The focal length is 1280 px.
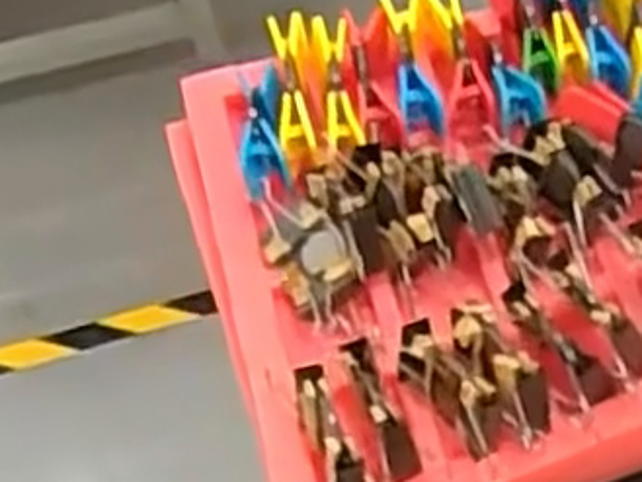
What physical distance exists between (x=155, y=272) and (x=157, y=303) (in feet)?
0.253

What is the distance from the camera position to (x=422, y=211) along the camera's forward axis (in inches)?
28.39

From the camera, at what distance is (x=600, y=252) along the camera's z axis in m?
0.710

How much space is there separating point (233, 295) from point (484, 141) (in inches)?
6.87

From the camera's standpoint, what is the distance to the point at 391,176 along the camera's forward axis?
73.6cm

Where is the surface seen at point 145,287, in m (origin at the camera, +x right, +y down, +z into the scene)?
(-0.238, 0.066, 1.843)

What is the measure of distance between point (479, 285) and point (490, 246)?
0.076ft

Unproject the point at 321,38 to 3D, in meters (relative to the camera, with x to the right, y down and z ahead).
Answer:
(0.002, -0.127, 0.821)

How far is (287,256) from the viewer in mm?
748

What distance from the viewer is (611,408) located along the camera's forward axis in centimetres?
63.9

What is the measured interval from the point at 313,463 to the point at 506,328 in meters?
0.124

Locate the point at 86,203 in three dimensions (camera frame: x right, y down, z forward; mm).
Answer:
(-340, -54, 1988)

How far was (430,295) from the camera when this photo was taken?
728 mm

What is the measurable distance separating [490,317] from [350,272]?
0.091m

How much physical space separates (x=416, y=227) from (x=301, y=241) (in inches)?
2.80

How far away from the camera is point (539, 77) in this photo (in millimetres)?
784

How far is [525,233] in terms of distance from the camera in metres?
0.706

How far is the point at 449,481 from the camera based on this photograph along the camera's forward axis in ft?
2.117
